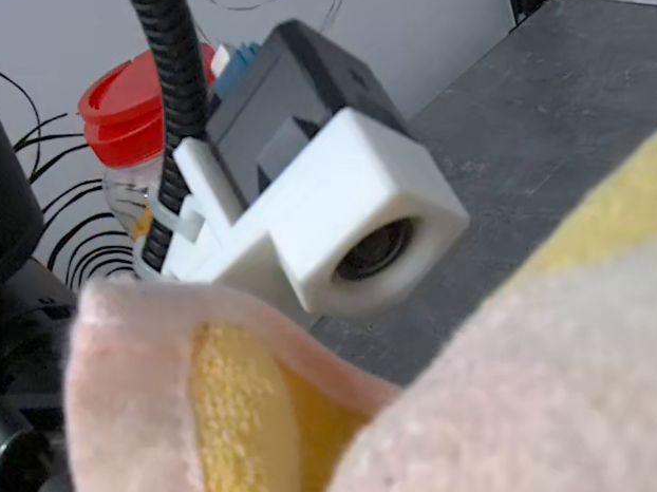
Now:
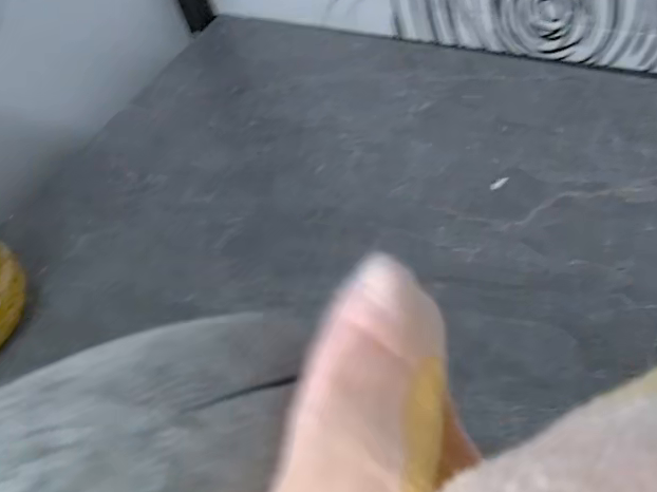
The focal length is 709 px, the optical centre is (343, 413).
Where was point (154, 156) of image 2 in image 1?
[473, 144]
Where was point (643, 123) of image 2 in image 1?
out of view
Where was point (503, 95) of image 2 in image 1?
out of view
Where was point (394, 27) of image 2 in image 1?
out of view
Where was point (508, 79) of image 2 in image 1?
out of view
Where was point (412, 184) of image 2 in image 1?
out of view
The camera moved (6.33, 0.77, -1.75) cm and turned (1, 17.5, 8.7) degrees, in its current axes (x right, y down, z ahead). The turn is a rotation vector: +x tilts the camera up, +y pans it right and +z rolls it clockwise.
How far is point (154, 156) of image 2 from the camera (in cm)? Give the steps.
In image 1: (473, 144)
Lens distortion: small, but non-square pixels can throw off triangulation
Estimated depth: about 67.5 cm
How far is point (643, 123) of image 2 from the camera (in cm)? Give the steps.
In image 1: out of view, so can't triangulate
Estimated depth: about 51.9 cm
